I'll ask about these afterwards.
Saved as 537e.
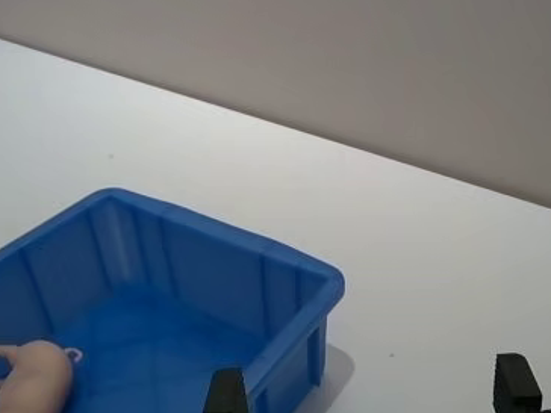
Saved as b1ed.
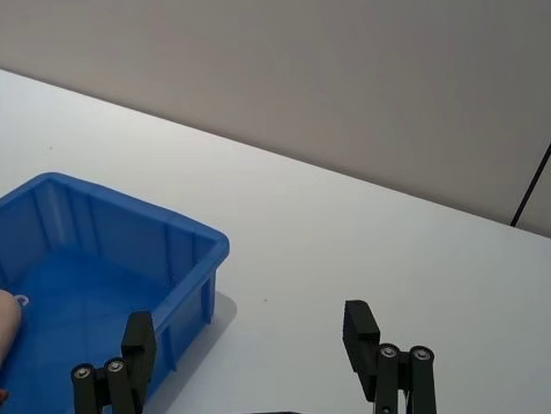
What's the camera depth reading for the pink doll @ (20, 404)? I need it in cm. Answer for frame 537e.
30.6 centimeters
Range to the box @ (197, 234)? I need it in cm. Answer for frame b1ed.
31.9 centimeters
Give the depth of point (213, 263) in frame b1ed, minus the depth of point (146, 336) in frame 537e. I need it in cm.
-8.0 centimeters
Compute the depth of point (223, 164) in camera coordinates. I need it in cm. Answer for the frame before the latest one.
56.6 centimeters
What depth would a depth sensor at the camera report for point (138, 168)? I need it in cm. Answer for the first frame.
56.3 centimeters
